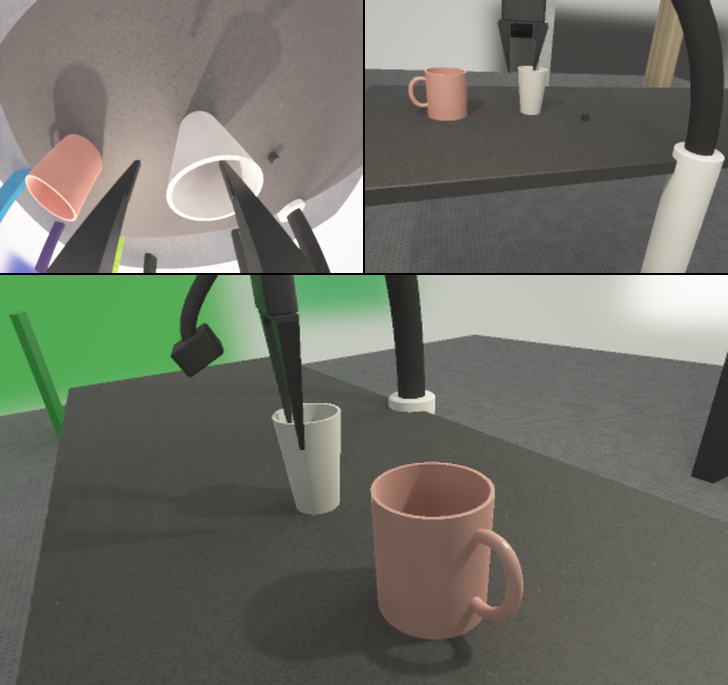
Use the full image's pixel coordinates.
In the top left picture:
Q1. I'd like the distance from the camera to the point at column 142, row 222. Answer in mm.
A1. 321 mm

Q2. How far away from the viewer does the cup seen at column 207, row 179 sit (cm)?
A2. 16.0 cm

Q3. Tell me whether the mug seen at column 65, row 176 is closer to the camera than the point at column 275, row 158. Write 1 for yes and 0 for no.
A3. 1

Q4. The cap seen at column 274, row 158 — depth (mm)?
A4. 214 mm

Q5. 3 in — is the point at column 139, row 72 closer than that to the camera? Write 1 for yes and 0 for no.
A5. 0

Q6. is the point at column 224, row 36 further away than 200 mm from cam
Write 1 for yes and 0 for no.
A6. 0

